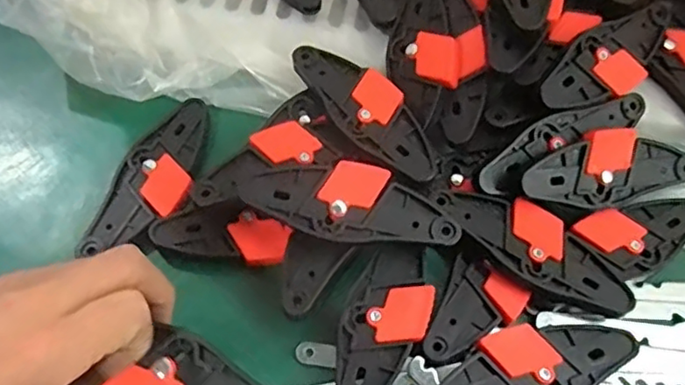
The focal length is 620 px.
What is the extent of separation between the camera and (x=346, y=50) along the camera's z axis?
0.432 meters

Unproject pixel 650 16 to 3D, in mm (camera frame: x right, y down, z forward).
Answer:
(207, -119, 416)

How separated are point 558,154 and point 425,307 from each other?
12.5 centimetres

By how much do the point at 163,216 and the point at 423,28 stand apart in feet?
0.684

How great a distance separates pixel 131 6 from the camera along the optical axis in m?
0.438

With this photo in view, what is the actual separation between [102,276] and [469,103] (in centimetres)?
24.7

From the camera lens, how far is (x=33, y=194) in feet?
1.296

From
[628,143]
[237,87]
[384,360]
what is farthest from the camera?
[237,87]

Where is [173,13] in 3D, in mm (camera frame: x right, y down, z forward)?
(-120, -127, 440)

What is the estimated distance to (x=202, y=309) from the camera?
14.40 inches

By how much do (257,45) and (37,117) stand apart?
0.520 ft

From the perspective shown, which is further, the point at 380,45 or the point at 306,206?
the point at 380,45

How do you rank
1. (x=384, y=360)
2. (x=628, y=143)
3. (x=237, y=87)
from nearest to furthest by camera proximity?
(x=384, y=360), (x=628, y=143), (x=237, y=87)

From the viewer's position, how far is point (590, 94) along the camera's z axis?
0.392m

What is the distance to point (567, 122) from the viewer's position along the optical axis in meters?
0.390

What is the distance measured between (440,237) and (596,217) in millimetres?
106

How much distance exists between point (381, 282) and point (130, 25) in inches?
9.89

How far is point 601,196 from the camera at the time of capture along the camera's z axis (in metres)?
0.381

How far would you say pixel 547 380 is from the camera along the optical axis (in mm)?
333

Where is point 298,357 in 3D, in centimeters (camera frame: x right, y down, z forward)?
(-2.5, 9.4, 35.4)

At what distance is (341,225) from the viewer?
0.352 metres

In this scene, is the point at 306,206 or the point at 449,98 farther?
the point at 449,98
